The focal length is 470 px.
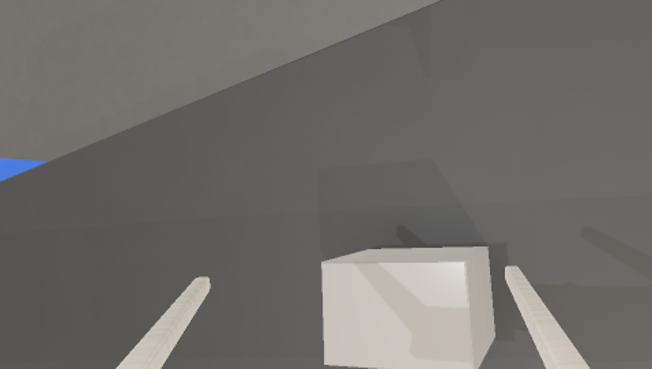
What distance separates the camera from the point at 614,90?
22.8 cm

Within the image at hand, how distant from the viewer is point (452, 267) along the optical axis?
20.9 centimetres

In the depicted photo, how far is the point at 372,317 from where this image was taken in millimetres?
228

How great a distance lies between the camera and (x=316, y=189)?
31.6 cm

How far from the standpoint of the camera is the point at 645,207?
0.725 feet

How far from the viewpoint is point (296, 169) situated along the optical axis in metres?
0.324

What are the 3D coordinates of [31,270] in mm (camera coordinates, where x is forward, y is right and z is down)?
(446, -241, 69)

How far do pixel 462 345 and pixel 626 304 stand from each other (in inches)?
3.76

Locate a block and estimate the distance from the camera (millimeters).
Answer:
[409, 309], 219 millimeters

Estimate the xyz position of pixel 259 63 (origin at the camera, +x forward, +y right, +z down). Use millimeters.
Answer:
(1469, -201, -380)

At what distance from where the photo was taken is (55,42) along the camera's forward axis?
193.6 centimetres

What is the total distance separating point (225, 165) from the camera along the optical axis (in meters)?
0.353
